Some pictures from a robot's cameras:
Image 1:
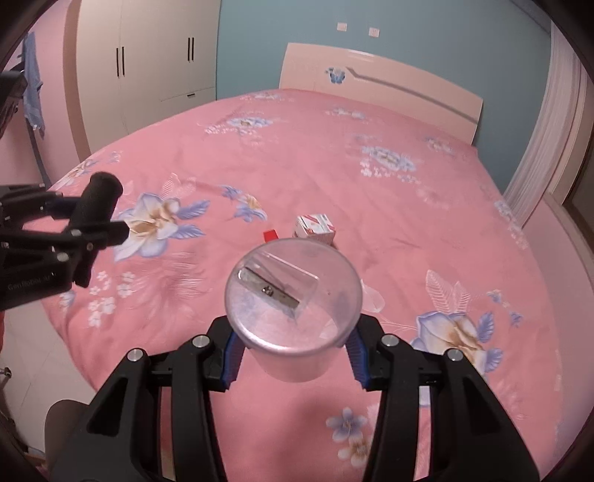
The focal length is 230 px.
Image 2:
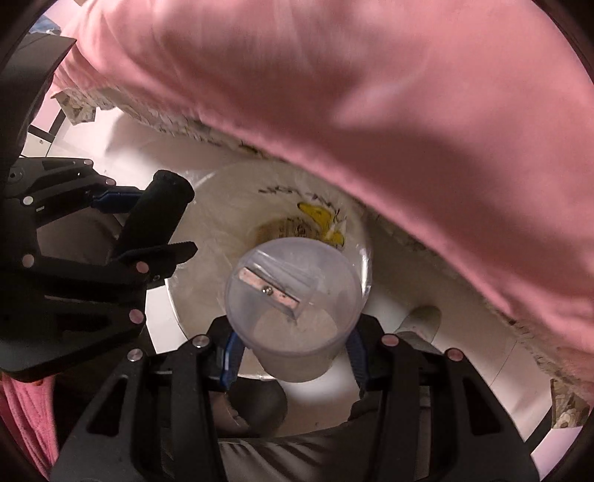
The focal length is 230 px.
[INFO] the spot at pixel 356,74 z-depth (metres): 0.061
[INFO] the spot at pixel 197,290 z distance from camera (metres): 0.301
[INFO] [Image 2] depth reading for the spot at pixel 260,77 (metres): 0.081
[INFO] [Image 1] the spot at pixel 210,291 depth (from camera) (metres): 0.311
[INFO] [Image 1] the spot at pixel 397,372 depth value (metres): 0.060
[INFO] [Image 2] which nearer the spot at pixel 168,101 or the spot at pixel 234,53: spot at pixel 234,53
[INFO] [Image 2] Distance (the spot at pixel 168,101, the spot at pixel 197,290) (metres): 0.250
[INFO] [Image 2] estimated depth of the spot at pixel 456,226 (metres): 0.090
